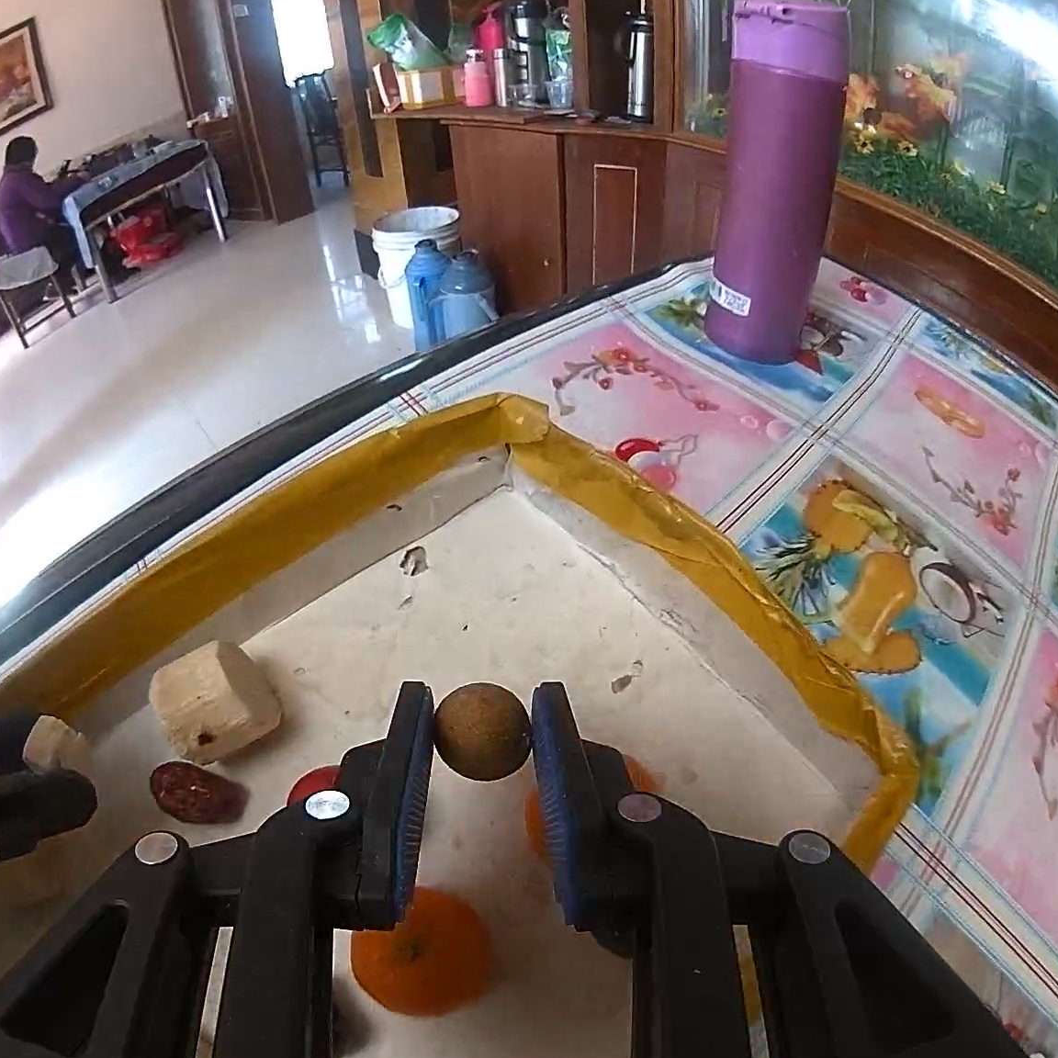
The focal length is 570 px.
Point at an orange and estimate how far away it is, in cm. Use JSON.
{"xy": [431, 965], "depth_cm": 10.3}
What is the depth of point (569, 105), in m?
1.082
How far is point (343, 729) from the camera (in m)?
0.170
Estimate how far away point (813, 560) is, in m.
0.198
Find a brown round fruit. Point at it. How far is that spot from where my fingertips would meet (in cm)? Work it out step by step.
Where the fingertips would meet: at (479, 708), depth ≈ 12.9 cm
Brown round fruit: at (481, 725), depth ≈ 11.2 cm
Ahead = object depth − fingertip depth = 11.2 − 12.9 = -1.7 cm
Right of the fingertips ≈ 0.0 cm
Down from the fingertips ≈ -0.1 cm
Distance = √(ahead² + right² + down²) = √((-1.7)² + 0.0² + (-0.1)²) = 1.7 cm
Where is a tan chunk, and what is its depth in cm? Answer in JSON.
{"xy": [216, 703], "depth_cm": 14.4}
